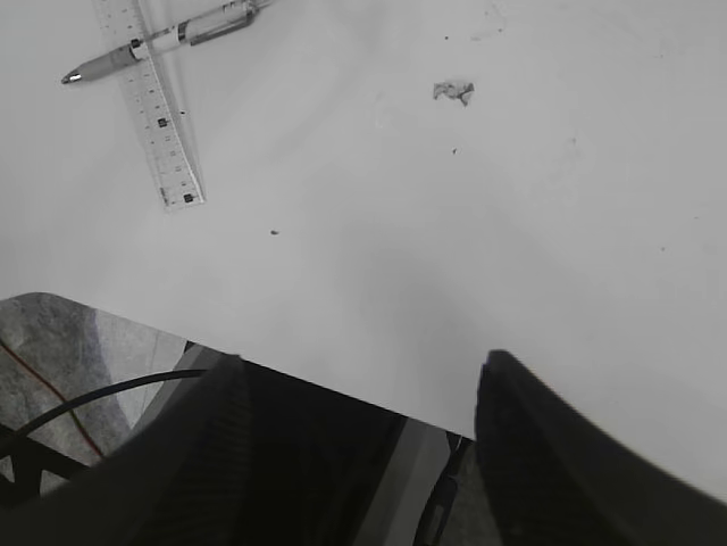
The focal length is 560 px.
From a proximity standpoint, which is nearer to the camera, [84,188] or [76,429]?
[84,188]

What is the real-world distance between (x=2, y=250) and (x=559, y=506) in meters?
0.427

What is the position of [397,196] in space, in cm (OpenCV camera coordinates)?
(1.9, -3.4, 34.4)

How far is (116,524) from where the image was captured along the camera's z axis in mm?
64

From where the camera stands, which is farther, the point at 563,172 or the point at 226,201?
the point at 226,201

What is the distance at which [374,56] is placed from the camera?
13.31 inches

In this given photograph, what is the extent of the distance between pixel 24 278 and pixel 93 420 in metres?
1.010

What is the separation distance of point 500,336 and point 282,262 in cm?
14.5

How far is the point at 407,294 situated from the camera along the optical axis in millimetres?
349

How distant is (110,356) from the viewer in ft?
3.994

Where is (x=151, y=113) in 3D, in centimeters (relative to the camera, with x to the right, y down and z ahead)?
(-13.7, -8.9, 36.0)

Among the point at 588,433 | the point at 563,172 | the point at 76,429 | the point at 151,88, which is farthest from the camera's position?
the point at 76,429

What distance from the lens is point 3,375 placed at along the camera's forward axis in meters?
1.272

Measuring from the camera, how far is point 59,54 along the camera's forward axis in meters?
0.371

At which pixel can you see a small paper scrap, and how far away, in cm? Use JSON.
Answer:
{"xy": [454, 90], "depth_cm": 33.2}

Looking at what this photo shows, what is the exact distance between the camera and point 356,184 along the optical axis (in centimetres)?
34.8

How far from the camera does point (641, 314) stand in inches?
12.87

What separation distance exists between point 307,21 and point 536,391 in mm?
303
